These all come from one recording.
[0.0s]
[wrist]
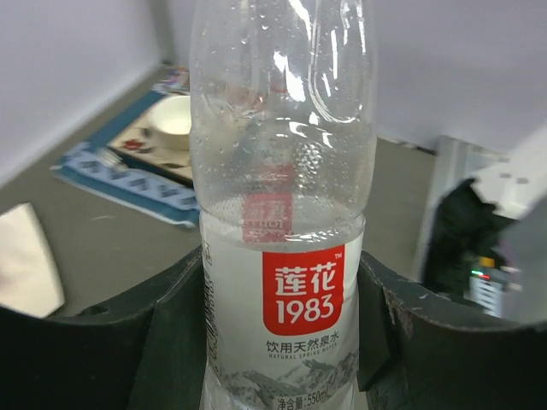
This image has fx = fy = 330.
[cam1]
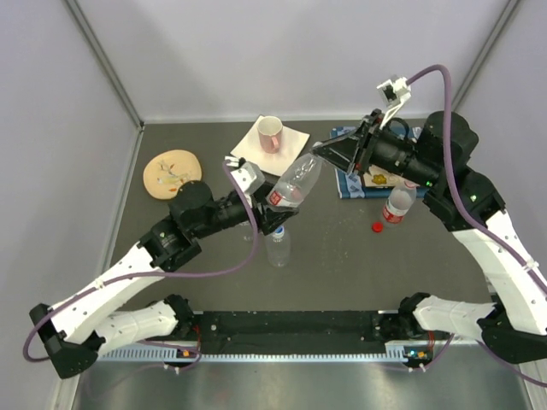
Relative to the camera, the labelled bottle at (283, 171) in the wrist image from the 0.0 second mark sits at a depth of 8.2 cm.
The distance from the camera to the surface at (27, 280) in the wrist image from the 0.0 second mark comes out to 46.9 cm.
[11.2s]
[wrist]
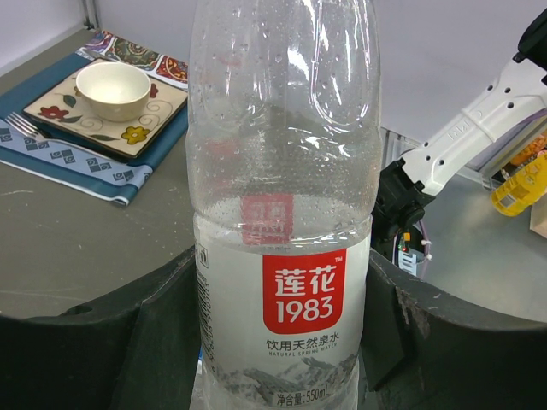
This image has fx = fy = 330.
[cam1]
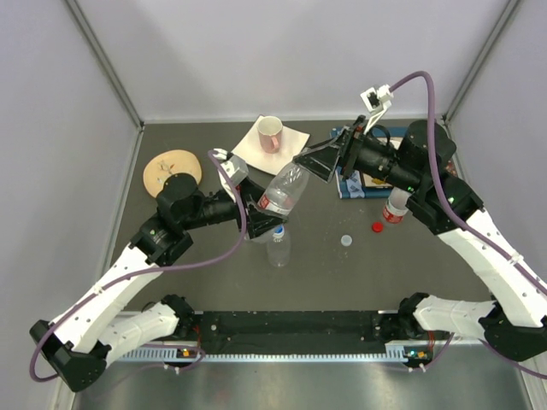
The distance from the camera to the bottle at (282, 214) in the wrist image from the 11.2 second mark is 9.1 cm.
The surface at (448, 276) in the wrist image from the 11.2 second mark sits 59.0 cm from the camera.
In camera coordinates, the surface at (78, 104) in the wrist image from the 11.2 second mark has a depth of 59.9 cm.
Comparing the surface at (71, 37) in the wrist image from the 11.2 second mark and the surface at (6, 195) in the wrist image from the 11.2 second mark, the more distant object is the surface at (71, 37) in the wrist image from the 11.2 second mark.
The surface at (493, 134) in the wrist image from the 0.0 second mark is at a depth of 69.4 cm.
